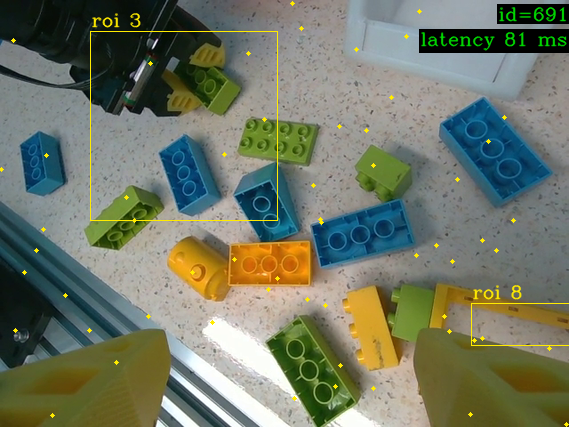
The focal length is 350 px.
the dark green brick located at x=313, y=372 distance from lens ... 0.23 meters
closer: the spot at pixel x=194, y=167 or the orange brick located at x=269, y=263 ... the orange brick located at x=269, y=263
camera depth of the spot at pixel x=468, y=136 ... 0.22 meters
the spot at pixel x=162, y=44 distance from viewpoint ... 0.24 meters
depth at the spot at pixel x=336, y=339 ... 0.25 meters
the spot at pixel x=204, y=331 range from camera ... 0.28 meters
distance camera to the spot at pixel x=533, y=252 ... 0.21 meters
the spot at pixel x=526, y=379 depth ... 0.07 meters
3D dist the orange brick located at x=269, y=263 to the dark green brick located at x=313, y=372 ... 0.08 meters
